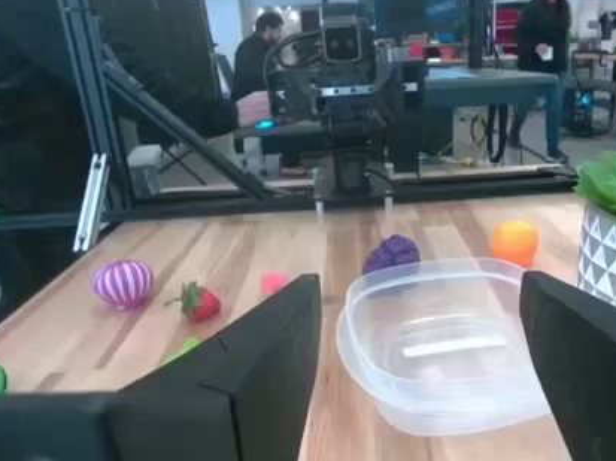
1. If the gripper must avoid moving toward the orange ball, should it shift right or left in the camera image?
left
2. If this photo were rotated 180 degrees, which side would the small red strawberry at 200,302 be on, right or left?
right
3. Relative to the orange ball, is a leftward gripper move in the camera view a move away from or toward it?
away from
